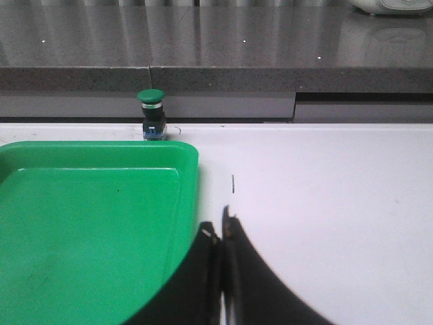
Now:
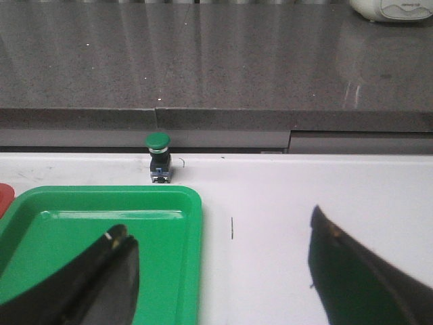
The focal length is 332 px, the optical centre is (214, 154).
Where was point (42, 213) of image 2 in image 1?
[19, 170]
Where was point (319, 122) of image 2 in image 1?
[326, 83]
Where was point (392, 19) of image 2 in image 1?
[392, 9]
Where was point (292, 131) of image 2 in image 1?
[297, 95]
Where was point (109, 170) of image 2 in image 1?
[98, 136]
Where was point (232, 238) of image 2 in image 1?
[233, 192]
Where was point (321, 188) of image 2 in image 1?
[331, 150]
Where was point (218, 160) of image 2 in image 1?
[217, 129]
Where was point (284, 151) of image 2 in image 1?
[288, 121]
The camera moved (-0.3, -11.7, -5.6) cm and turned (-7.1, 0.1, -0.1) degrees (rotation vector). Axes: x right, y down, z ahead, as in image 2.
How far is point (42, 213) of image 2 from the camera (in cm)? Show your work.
Same point in image 1: (19, 170)
Lens distortion: small
Corrected for the turn = (19, 170) rotated by (7.1, -0.1, 0.1) degrees = (18, 128)
Shift in y = 128 - 213 = -85 px
Pixels from centre = 128 - 154 = -26 px
Depth = (focal length * move down - pixels from centre * move ahead) / shift = (332 * (-11.7) - (-26) * (-5.6)) / (-85) = (-3884.4 - 145.6) / (-85) = -4030 / (-85) = 47.4 cm
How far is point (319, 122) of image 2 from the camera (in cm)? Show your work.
Same point in image 1: (326, 83)
Lens distortion: small
Corrected for the turn = (326, 83) rotated by (7.1, -0.1, 0.1) degrees = (329, 39)
Shift in y = 39 - 122 = -83 px
Pixels from centre = 39 - 154 = -115 px
Depth = (focal length * move down - pixels from centre * move ahead) / shift = (332 * (-11.7) - (-115) * (-5.6)) / (-83) = (-3884.4 - 644) / (-83) = -4528.4 / (-83) = 54.6 cm
